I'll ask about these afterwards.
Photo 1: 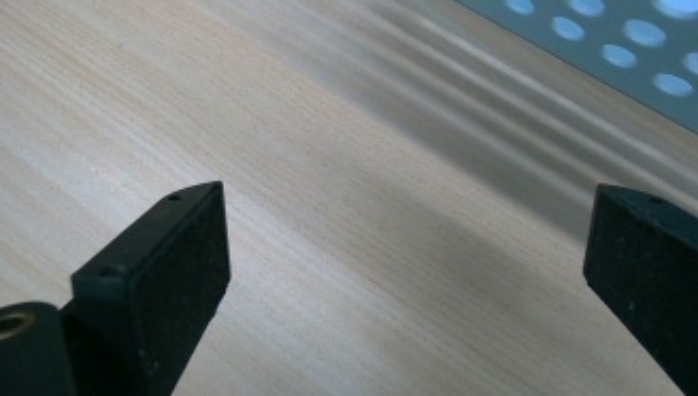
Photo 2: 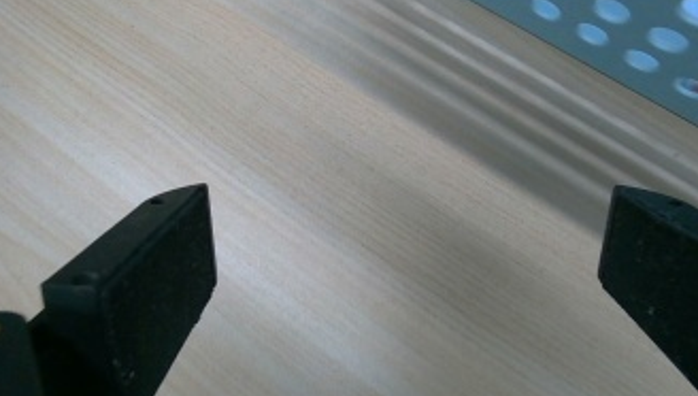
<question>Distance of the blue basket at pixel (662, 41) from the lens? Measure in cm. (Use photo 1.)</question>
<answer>9.9</answer>
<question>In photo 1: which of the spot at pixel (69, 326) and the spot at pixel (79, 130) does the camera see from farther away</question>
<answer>spot at pixel (79, 130)</answer>
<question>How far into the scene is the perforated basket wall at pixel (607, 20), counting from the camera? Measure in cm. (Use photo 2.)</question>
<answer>11.5</answer>
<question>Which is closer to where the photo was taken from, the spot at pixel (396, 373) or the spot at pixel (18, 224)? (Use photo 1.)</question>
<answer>spot at pixel (396, 373)</answer>
